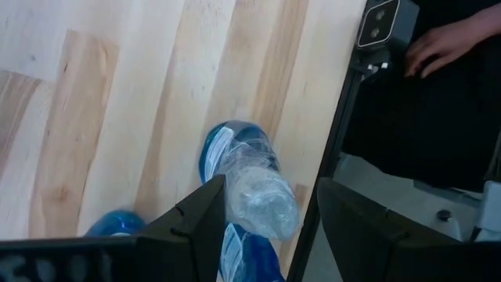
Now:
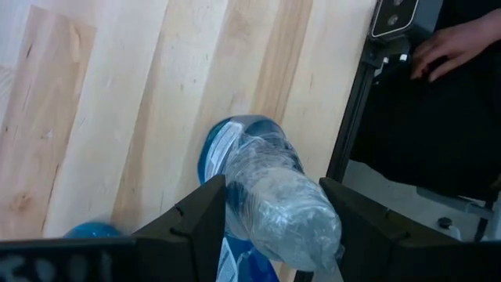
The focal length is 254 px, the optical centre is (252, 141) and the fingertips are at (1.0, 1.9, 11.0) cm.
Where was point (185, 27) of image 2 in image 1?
[195, 41]
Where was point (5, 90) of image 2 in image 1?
[47, 101]
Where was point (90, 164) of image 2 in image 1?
[116, 162]
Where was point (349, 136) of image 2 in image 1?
[339, 134]
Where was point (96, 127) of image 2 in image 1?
[121, 130]
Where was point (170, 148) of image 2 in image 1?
[183, 146]
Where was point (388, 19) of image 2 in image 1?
[371, 31]
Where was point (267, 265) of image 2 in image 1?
[266, 242]
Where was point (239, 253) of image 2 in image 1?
[243, 233]
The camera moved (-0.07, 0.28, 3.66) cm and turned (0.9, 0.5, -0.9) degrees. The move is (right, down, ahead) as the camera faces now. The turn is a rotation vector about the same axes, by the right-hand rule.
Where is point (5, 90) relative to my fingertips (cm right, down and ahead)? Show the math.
In image 1: (47, 101)
Lens distortion: small
With the camera's turn undone = (47, 101) rotated by (-0.9, -0.5, 0.9) degrees = (44, 102)
Parallax in x = 44 − 5 = 39 px
Pixels from centre = 44 − 252 = -208 px
Depth = (focal length × move right − pixels from centre × move ahead) / parallax = (254 × (-0.07) − (-208) × 3.66) / 39 = (-17.78 − (-761.28)) / 39 = 743.5 / 39 = 19.1 cm
Right of the camera ≈ -18.8 cm
Down from the camera ≈ -3.9 cm
From the fingertips = (right, down, depth) − fingertips = (-18.8, -3.9, 19.1) − (1.0, 1.9, 11.0) = (-19.8, -5.8, 8.1) cm
Between the fingers? no
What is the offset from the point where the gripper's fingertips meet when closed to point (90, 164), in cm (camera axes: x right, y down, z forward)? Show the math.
In image 1: (116, 162)
Lens distortion: small
With the camera's turn undone = (116, 162) rotated by (-0.9, -0.5, 0.9) degrees = (113, 164)
Parallax in x = 113 − 90 = 23 px
Pixels from centre = 113 − 252 = -139 px
Depth = (focal length × move right − pixels from centre × move ahead) / parallax = (254 × (-0.07) − (-139) × 3.66) / 23 = (-17.78 − (-508.74)) / 23 = 490.96 / 23 = 21.3 cm
Right of the camera ≈ -13.8 cm
Down from the camera ≈ 1.9 cm
From the fingertips = (right, down, depth) − fingertips = (-13.8, 1.9, 21.3) − (1.0, 1.9, 11.0) = (-14.8, 0.0, 10.3) cm
Between the fingers? no
